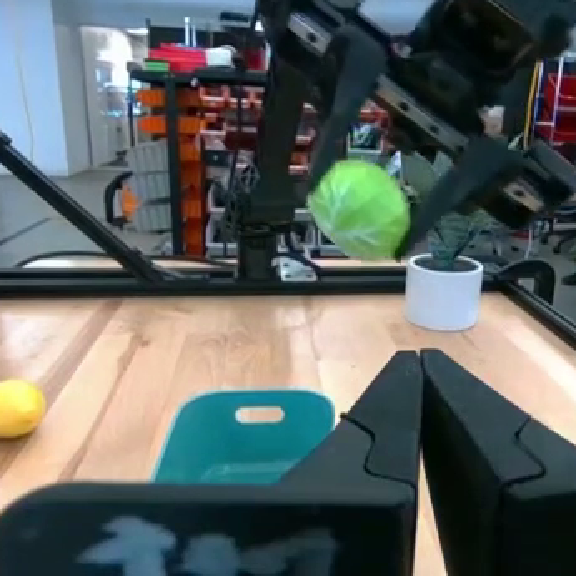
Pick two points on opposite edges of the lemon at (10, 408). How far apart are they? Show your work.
Actual size: about 4.2 cm
Endpoints: (10, 380), (10, 436)
Size in the image = 436 - 380 = 56 px
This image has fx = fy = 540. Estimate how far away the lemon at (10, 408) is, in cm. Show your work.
Depth = focal length * actual size / size in the image = 540 * 4.2 / 56 = 40.5 cm
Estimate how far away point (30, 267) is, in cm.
72.2
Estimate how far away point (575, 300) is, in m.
3.311
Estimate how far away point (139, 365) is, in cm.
52.1
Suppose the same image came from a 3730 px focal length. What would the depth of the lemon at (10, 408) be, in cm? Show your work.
Depth = focal length * actual size / size in the image = 3730 * 4.2 / 56 = 279.8 cm
